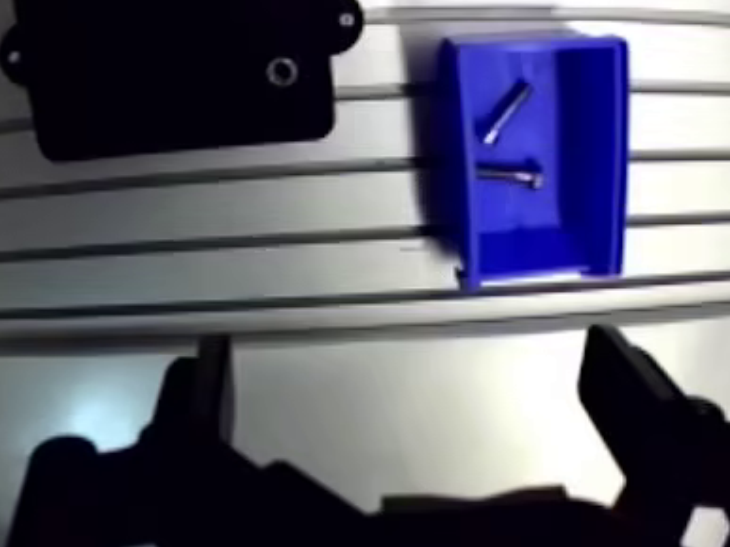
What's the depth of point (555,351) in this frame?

54.2 centimetres

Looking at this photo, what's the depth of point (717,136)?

47.9 centimetres

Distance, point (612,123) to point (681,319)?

20.5 centimetres

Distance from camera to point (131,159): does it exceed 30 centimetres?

Yes

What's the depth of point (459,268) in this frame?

49.3 centimetres

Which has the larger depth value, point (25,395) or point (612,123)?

Point (25,395)

